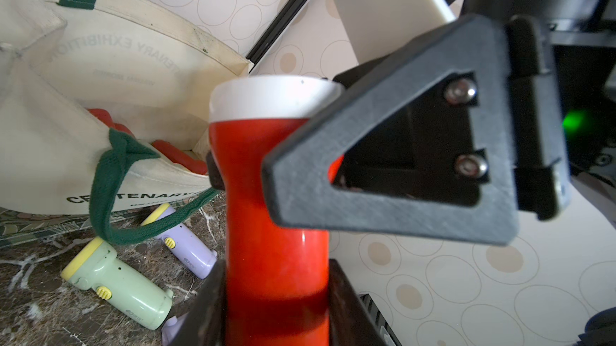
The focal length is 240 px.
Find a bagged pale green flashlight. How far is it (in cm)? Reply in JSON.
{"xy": [96, 270], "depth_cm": 25.6}
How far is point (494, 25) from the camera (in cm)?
6.9
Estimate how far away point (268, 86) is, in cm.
6.4
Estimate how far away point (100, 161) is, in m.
0.157
